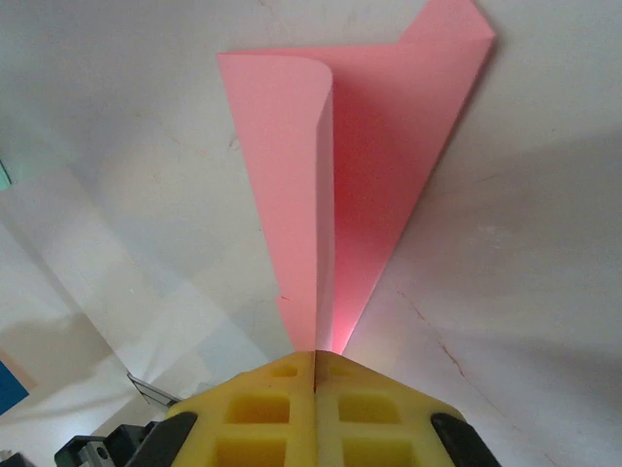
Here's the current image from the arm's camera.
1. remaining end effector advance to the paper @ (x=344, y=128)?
Roughly 3.7 cm ahead of the tips.
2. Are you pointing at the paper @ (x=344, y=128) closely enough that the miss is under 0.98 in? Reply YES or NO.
NO.
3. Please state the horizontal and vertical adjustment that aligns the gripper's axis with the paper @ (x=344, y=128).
It's 0.8 cm right and 5.1 cm up.
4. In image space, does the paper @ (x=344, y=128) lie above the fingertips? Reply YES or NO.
YES.
